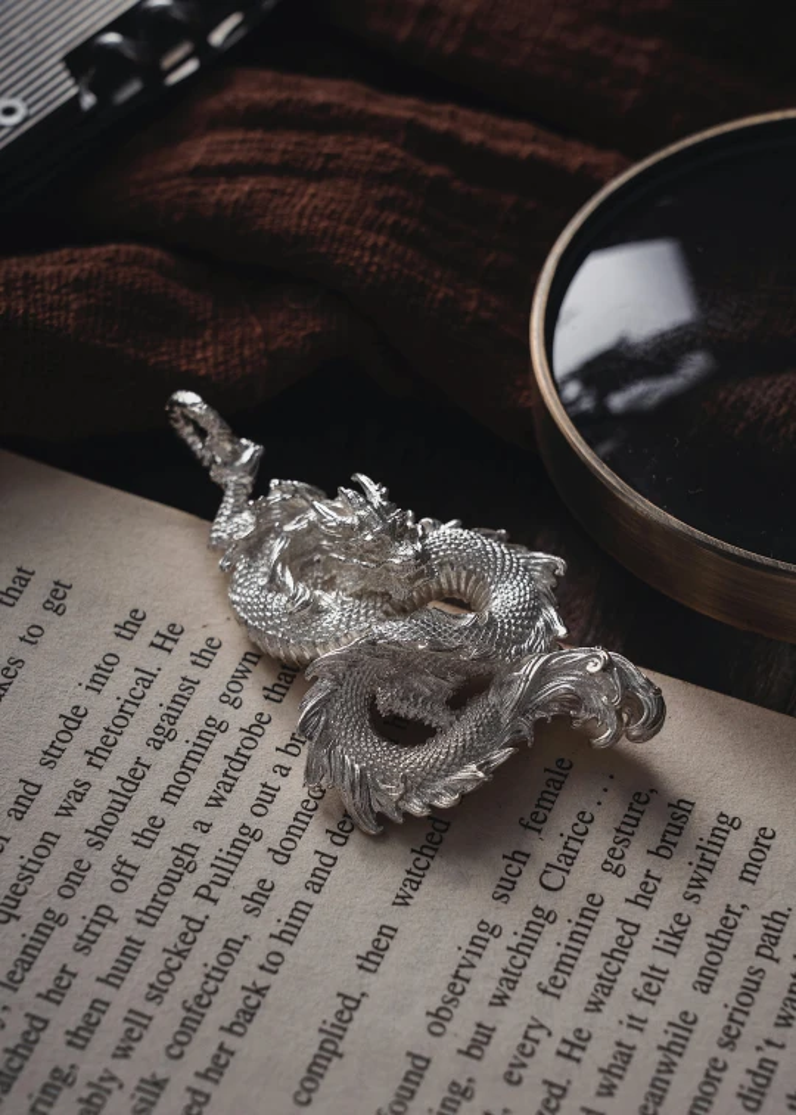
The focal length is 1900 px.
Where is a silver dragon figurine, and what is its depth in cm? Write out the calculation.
Position in the image: (403, 634)
Edges: (168, 409), (606, 745)
Span in pixels = sqrt((606 - 168)**2 + (745 - 409)**2) = 552 px
Actual span ~ 6.1 cm
Depth = focal length * actual span / span in pixels = 1900 * 6.1 / 552 = 21.0 cm
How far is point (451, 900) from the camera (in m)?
0.200
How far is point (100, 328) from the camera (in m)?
0.235
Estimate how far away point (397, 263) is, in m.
0.240
